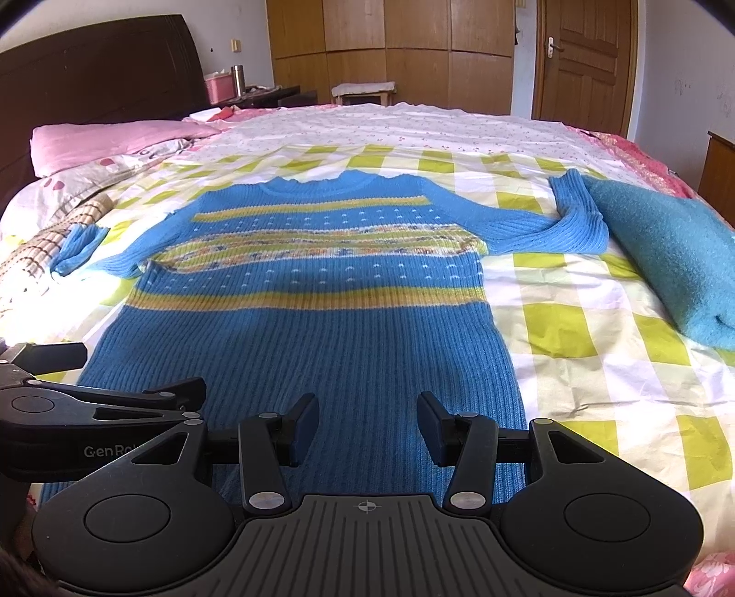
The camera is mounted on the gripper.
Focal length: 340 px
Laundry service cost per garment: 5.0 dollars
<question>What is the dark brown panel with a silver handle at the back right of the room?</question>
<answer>A wooden door</answer>
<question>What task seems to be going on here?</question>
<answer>The gripper seems to be about to fold the blue sweater that is spread out flat.</answer>
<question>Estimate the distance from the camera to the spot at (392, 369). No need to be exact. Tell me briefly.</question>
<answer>22 centimeters or so.</answer>
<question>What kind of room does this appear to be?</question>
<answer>A bedroom</answer>
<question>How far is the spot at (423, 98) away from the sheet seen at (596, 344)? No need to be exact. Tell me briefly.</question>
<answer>It's about 228 centimeters.</answer>
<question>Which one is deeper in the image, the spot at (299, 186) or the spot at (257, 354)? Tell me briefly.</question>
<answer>The spot at (299, 186) is further away.</answer>
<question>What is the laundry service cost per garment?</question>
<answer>5.0 dollars</answer>
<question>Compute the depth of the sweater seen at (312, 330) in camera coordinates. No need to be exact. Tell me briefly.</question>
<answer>24 centimeters from the camera.</answer>
